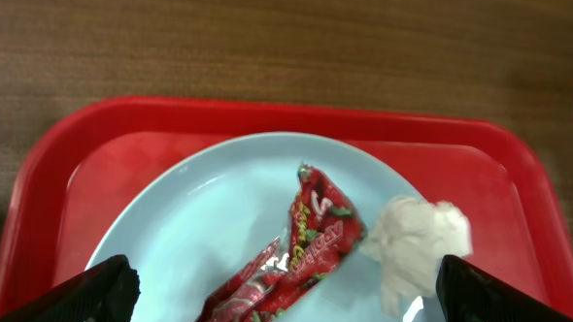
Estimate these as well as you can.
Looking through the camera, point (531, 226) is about 20.6 cm away.
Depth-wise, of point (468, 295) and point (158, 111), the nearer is point (468, 295).
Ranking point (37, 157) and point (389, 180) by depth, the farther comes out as point (389, 180).
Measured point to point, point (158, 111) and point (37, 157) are 5.6 cm apart.
